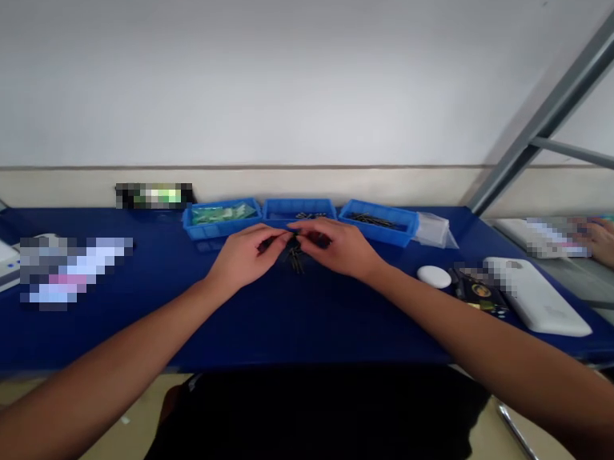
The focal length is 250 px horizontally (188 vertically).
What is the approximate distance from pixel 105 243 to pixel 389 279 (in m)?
0.48

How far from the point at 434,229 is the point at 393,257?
0.383 ft

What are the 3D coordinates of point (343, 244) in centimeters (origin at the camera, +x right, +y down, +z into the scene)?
(5.0, 2.5, 35.3)

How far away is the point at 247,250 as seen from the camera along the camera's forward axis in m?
0.36

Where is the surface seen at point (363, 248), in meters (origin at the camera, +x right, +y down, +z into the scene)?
(0.078, 0.032, 0.356)

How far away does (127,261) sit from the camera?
0.47m

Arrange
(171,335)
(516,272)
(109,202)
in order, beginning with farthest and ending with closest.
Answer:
(109,202) → (516,272) → (171,335)

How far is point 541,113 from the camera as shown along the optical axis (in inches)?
16.85

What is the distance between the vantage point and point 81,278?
406 mm

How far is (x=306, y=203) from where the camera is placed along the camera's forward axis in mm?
542

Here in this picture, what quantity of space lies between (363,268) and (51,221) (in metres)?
0.71

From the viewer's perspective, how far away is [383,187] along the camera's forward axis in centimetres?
58.9

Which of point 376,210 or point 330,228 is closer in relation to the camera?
point 330,228

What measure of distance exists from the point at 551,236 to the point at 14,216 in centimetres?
122.3

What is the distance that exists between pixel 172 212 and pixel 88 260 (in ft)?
0.69

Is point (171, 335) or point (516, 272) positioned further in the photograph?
point (516, 272)

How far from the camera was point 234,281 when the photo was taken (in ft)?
1.15

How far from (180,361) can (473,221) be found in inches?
29.61

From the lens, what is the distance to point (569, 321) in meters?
0.37

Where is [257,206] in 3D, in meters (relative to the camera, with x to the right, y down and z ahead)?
(-0.103, -0.064, 0.496)

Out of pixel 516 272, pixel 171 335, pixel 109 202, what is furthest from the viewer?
pixel 109 202

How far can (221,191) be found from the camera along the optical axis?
1.811ft
